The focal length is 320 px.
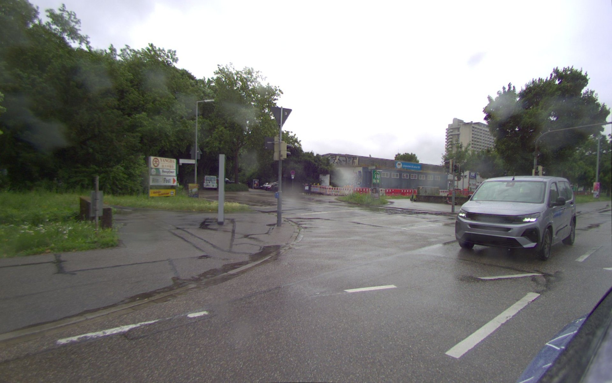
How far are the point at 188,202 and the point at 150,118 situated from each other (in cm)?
2343

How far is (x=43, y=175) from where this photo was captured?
79.2 feet

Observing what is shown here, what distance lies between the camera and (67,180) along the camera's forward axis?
22.0 m

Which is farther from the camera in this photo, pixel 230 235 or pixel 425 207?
pixel 425 207

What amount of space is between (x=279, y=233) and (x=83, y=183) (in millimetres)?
18354

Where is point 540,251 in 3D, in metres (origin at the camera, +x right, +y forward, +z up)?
(5.02, 6.66, -1.28)

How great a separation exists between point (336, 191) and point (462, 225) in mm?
34234

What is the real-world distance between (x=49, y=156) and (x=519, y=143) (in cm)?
3653

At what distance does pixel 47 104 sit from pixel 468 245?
24.9 meters

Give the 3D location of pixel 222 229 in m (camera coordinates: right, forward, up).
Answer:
(-2.54, 10.10, -1.28)

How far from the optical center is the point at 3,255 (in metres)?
5.85

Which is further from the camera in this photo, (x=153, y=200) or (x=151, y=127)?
(x=151, y=127)

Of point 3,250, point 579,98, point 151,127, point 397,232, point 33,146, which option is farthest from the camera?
point 151,127

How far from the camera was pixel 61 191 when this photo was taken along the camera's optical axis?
70.6 ft

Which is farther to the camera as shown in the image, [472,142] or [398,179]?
[398,179]

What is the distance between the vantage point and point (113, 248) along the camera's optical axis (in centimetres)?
685

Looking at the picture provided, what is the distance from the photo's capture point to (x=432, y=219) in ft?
47.7

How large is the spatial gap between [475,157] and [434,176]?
2838 centimetres

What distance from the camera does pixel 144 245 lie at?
7.30m

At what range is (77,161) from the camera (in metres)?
25.1

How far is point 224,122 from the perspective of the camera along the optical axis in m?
51.0

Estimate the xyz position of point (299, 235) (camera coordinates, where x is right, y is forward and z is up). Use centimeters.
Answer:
(-9, 997, -144)

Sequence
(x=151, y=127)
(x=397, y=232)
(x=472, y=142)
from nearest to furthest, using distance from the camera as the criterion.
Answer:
(x=397, y=232) → (x=151, y=127) → (x=472, y=142)
